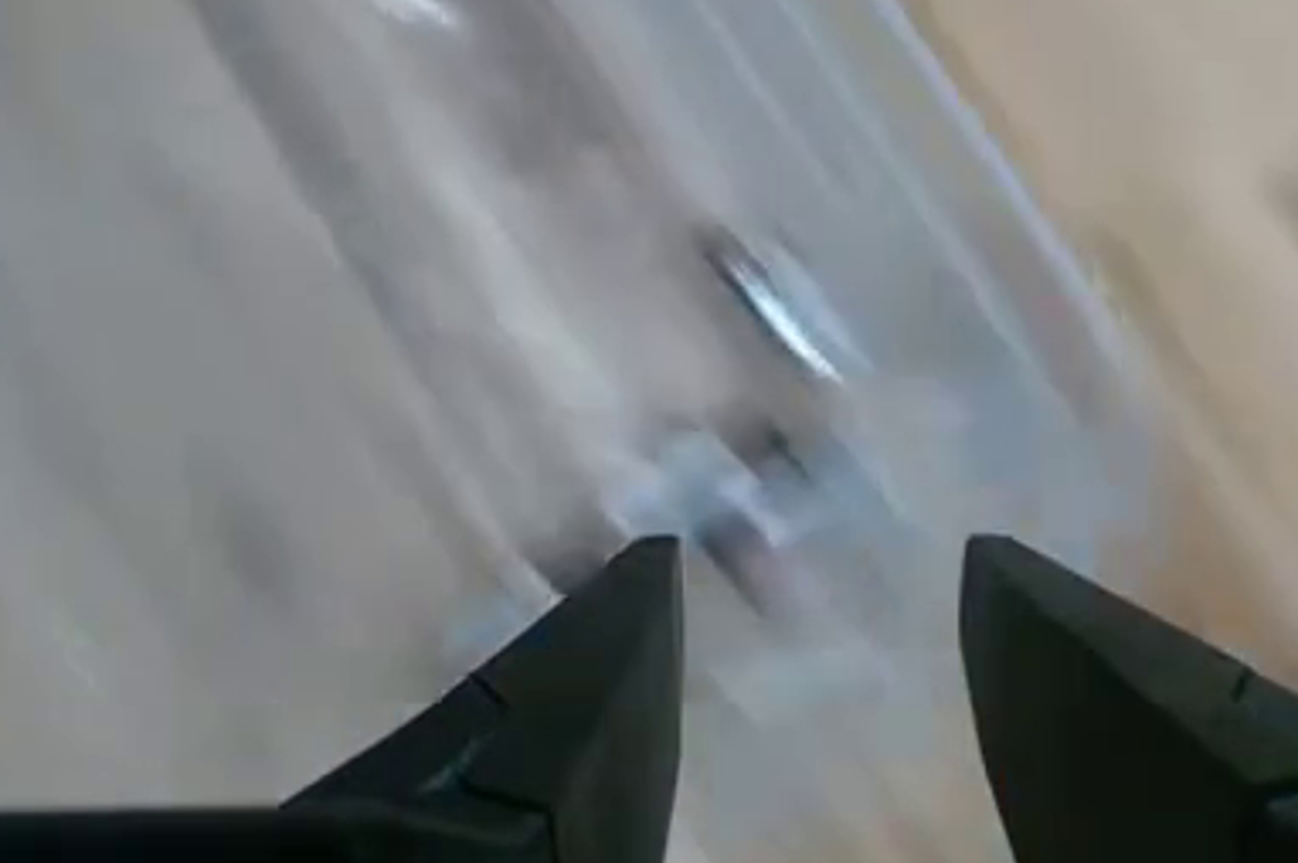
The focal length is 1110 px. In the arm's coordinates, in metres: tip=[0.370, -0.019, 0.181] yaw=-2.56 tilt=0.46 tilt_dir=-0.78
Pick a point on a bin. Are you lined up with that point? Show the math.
Bin: at (813, 613)
Where the gripper would land: (845, 526)
Offset right in the picture ≈ -0.009 m
Offset up in the picture ≈ -0.023 m
Picture right, in the arm's axes = (cos(yaw), sin(yaw)) = (cos(-2.56), sin(-2.56)) = (-0.836, -0.549)
Picture up, in the arm's axes = (-sin(yaw), cos(yaw)) = (0.549, -0.836)
Move = offset right × picture right + offset up × picture up = -0.009 × (-0.836, -0.549) + (-0.023) × (0.549, -0.836) = (-0.005, 0.024) m
New position = tip + move = (0.370, -0.019) + (-0.005, 0.024) = (0.365, 0.005) m
Length of the move = √((-0.005)² + 0.024²) = 0.025 m
Lined up (within 0.02 m)? 0.025 ≥ 0.02, so no
